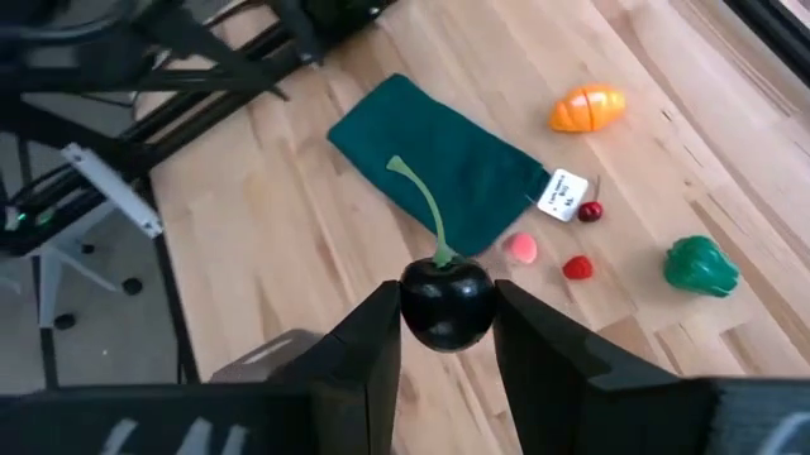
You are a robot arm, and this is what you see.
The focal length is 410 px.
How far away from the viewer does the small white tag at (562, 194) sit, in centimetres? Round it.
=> 42 cm
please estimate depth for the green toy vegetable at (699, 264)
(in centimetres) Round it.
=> 34 cm
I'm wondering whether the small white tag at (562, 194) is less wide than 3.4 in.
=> yes
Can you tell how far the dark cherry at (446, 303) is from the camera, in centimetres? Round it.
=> 10 cm
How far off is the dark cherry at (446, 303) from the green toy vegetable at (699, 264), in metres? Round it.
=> 0.33 m
